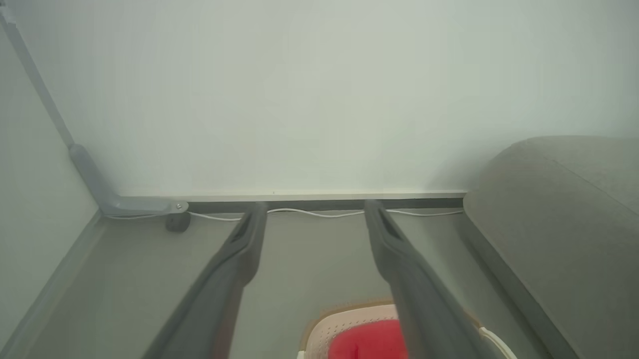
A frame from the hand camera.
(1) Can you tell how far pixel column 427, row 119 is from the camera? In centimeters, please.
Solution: 60.5 cm
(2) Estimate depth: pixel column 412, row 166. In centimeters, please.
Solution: 69.9 cm
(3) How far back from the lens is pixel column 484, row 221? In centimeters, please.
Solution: 57.9 cm
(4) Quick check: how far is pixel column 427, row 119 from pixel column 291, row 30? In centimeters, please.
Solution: 37.8 cm
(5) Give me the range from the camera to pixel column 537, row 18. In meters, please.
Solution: 0.475 m
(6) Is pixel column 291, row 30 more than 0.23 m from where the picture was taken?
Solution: Yes
